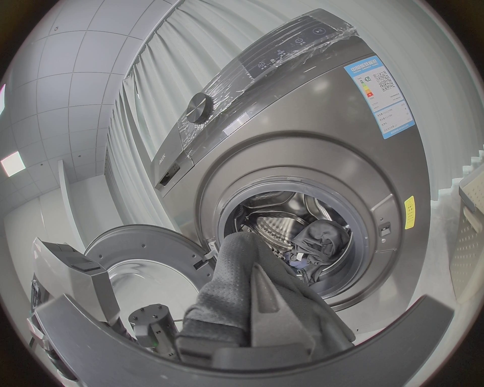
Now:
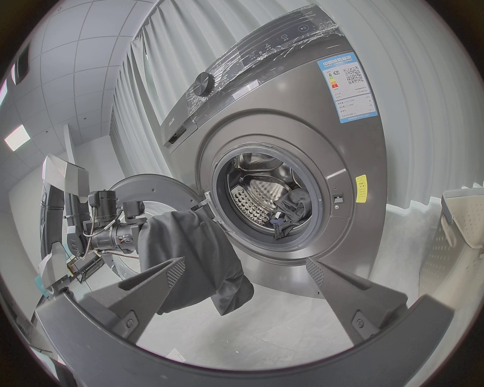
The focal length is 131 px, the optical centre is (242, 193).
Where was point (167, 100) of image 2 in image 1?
[159, 137]
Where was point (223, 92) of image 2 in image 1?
[226, 114]
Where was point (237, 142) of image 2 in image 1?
[250, 179]
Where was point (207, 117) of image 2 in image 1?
[206, 149]
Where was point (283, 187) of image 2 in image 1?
[297, 221]
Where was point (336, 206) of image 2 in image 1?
[383, 240]
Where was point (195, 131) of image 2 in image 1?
[191, 168]
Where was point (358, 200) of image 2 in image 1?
[406, 227]
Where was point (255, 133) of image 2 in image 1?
[274, 164]
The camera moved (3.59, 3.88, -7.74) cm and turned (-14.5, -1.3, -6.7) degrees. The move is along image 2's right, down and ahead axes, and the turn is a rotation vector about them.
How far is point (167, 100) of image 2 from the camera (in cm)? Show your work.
In image 1: (159, 137)
Lens distortion: too large to triangulate
Depth ≈ 96.2 cm
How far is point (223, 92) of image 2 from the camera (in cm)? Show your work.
In image 1: (226, 114)
Lens distortion: too large to triangulate
Depth ≈ 23.8 cm
